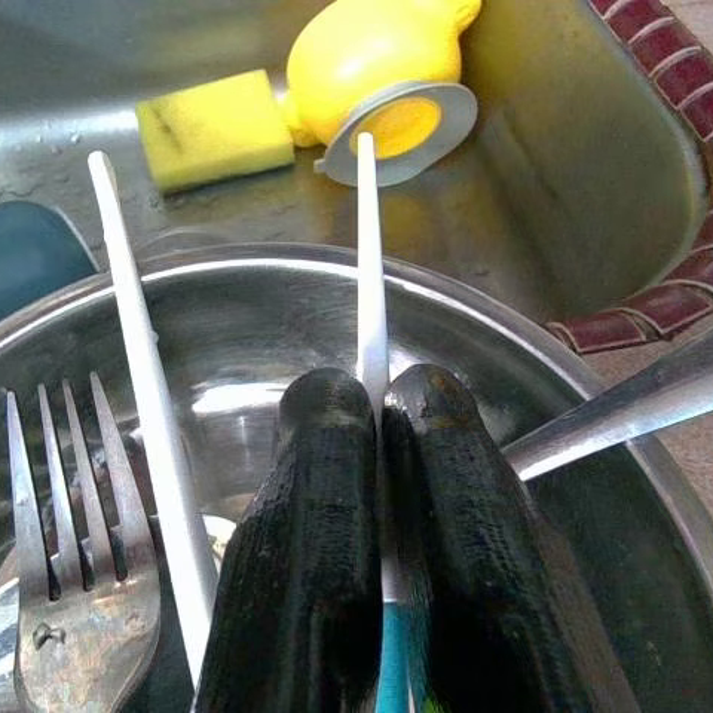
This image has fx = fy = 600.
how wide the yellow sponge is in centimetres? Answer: 8.9 cm wide.
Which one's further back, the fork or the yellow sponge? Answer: The yellow sponge.
